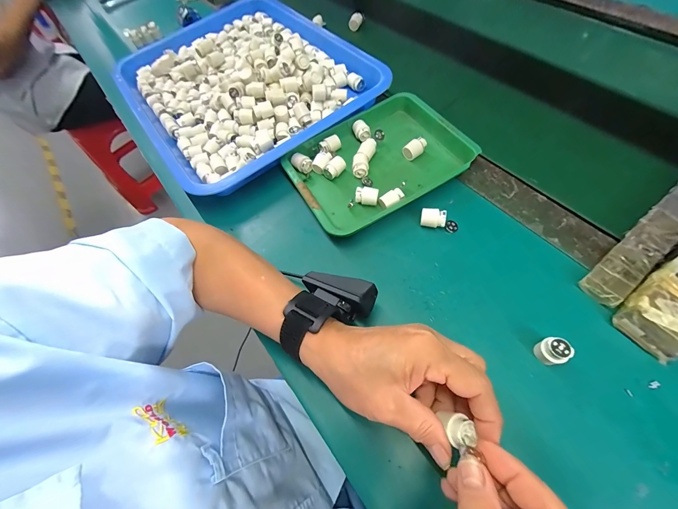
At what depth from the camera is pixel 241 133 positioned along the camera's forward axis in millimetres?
430

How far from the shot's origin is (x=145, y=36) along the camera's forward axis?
66.0cm

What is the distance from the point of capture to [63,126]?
3.576ft

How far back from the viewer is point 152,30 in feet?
2.13

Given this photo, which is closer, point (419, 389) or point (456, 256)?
point (419, 389)

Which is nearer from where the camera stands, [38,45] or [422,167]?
[422,167]

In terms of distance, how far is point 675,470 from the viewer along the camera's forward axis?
0.719ft

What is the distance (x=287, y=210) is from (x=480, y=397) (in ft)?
0.95

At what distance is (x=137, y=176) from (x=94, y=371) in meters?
1.64

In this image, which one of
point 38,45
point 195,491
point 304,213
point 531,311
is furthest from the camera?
point 38,45

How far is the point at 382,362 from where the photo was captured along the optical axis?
0.19m

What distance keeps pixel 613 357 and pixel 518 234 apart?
0.14 m

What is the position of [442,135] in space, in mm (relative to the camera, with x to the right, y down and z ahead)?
(140, -161, 391)

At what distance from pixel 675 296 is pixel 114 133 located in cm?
158.1

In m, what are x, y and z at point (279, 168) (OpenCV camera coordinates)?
(-0.084, -0.121, 0.409)

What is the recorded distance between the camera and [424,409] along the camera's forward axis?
0.20 m

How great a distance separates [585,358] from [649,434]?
6.3 cm

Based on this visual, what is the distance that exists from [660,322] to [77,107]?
4.913ft

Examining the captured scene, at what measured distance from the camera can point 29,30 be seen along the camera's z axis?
3.355 ft

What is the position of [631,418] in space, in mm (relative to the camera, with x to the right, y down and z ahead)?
(238, 133, 236)

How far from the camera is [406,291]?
1.020ft

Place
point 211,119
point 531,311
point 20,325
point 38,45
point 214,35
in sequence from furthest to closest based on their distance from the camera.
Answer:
point 38,45 > point 214,35 > point 211,119 > point 531,311 > point 20,325

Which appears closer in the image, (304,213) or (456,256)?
(456,256)
